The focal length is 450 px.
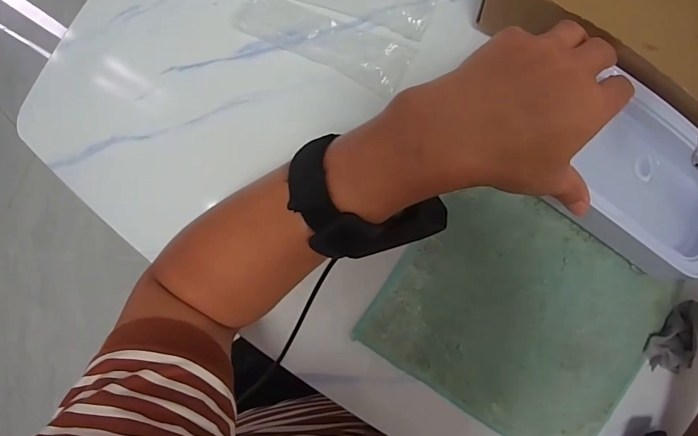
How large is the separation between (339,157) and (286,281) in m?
0.107

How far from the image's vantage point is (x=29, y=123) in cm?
41.1

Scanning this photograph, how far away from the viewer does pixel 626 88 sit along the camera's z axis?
24.0 centimetres

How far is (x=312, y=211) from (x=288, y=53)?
20.3 centimetres

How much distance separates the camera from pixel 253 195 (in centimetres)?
28.0

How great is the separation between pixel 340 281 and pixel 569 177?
0.631 feet

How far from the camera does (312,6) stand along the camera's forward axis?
1.232 feet

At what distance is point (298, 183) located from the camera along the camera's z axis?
0.232 m

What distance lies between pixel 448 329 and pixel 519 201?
4.53 inches

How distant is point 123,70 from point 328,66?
0.216 metres

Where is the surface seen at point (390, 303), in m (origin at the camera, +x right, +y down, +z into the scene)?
(0.033, 0.068, 0.348)

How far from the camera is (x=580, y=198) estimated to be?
257mm

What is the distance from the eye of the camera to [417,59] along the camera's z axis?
14.05 inches

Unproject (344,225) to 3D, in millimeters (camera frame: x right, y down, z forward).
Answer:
(-2, 4, 235)

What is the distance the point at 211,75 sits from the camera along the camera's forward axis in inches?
15.04

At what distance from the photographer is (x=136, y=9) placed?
40.2 cm

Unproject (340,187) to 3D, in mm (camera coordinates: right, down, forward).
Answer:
(-4, -15, 223)

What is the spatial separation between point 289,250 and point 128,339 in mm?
116
